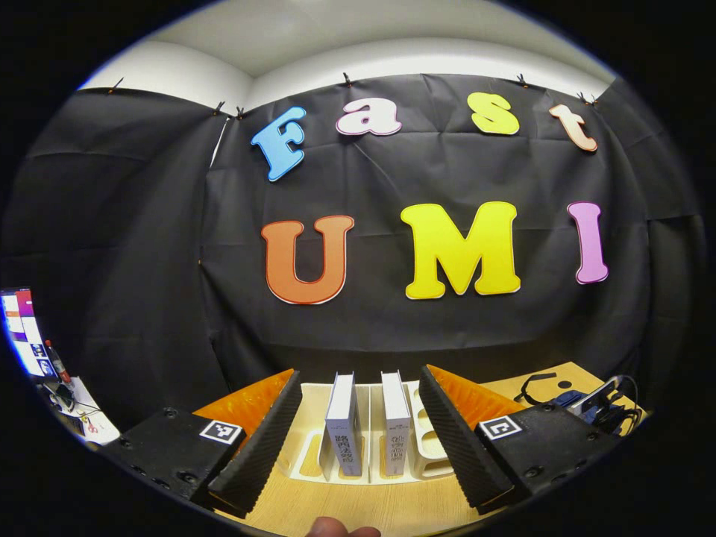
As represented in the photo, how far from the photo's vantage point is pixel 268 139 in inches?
27.46

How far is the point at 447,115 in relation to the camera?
1.795 ft

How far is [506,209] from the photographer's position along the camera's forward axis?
523 millimetres

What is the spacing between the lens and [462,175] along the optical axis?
54.7cm

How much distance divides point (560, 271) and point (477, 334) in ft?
1.059

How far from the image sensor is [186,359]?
0.597 meters

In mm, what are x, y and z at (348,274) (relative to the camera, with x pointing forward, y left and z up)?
(608, 24, -19)

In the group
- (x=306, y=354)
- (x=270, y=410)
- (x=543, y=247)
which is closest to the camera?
(x=270, y=410)

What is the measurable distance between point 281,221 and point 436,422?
66.1cm

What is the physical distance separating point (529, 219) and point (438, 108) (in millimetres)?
480

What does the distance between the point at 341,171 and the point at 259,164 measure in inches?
12.51

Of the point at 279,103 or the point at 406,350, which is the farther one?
the point at 279,103

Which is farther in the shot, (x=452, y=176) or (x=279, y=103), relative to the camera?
(x=279, y=103)

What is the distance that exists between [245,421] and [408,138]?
0.744m

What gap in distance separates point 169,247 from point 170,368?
0.468 metres

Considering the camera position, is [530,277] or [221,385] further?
[221,385]

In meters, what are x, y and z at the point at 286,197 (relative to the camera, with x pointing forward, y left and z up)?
(0.655, 0.213, 0.242)

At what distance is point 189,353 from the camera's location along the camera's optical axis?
2.008ft

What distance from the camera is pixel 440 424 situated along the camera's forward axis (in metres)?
0.095

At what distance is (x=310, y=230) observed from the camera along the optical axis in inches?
24.63

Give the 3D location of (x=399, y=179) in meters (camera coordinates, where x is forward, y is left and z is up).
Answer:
(0.586, -0.110, 0.271)

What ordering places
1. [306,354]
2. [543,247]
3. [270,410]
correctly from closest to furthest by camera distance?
[270,410]
[543,247]
[306,354]

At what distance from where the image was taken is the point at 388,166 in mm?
593
